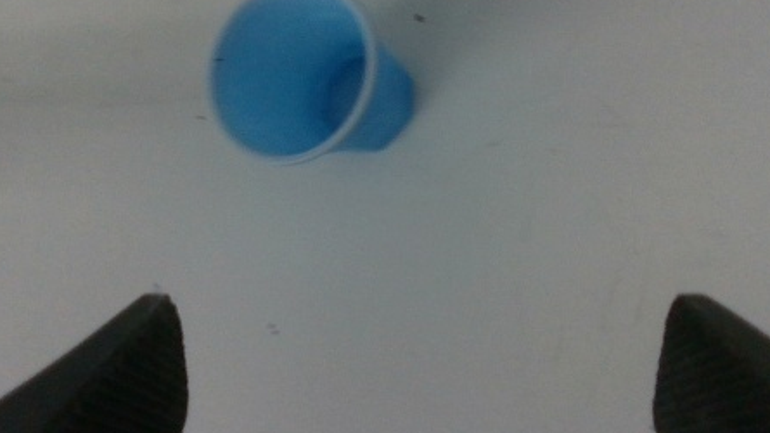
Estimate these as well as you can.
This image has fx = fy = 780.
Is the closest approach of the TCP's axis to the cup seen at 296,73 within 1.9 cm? No.
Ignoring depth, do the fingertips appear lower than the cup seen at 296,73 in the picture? Yes.
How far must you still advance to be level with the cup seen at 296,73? 9.4 in.
